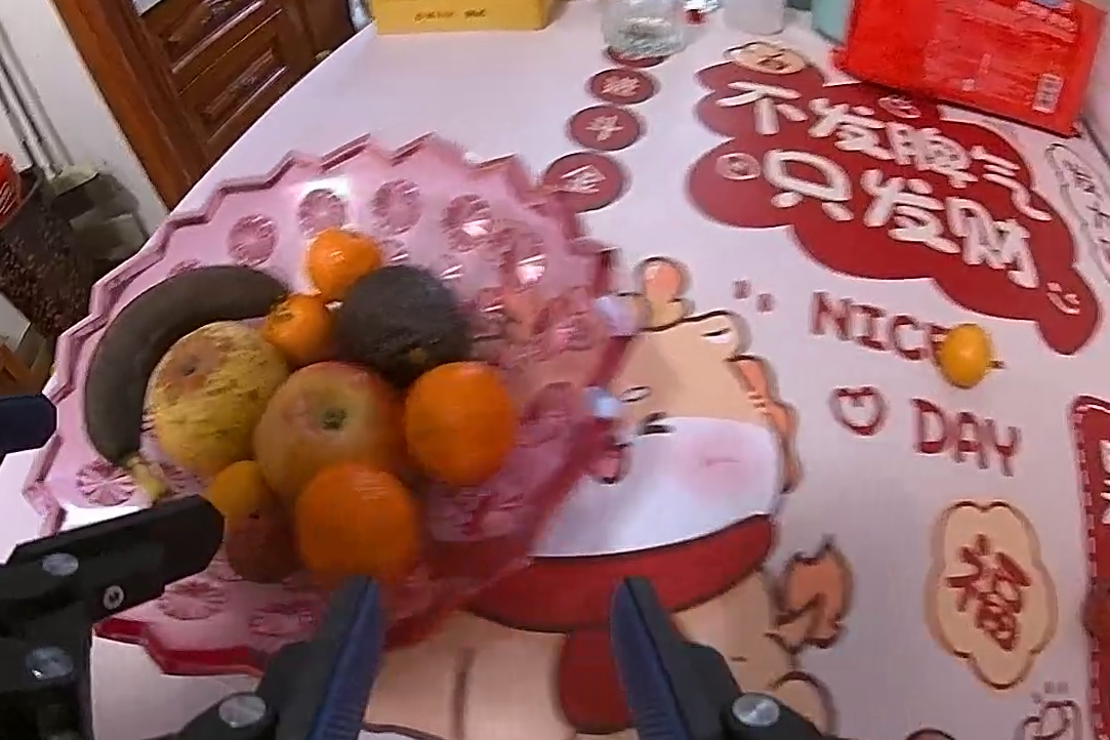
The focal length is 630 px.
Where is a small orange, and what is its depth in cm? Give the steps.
Pixel: (337, 255)
Endpoints: (312, 280), (365, 237)
Apparent size = √((365 − 312)² + (280 − 237)²) = 68 px
Physical size ≈ 3.4 cm
Distance from the camera = focal length × physical size ÷ apparent size = 630 × 3.4 ÷ 68 = 31.5 cm
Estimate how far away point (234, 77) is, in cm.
123.3
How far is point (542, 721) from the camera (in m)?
0.221
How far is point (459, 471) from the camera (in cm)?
22.3
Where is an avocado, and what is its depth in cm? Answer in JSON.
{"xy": [400, 320], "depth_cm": 24.8}
